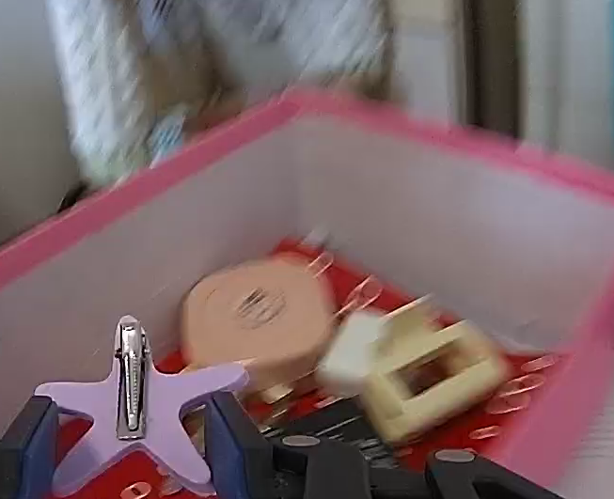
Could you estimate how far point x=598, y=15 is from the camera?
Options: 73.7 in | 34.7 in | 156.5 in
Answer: 34.7 in
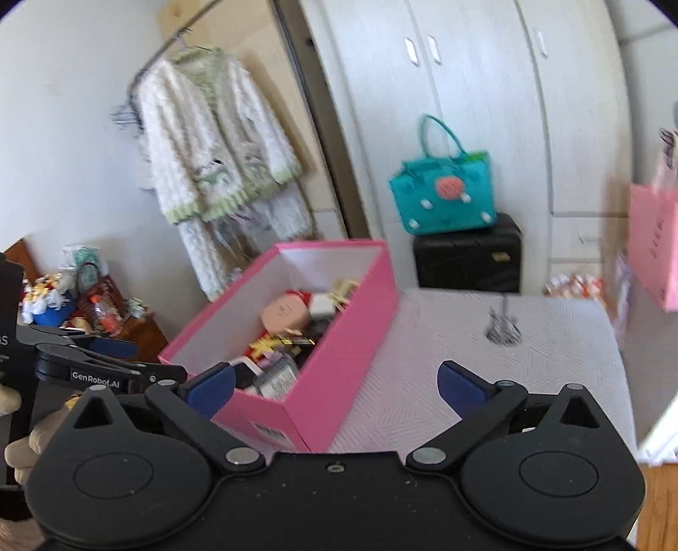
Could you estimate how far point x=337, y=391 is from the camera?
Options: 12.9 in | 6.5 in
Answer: 12.9 in
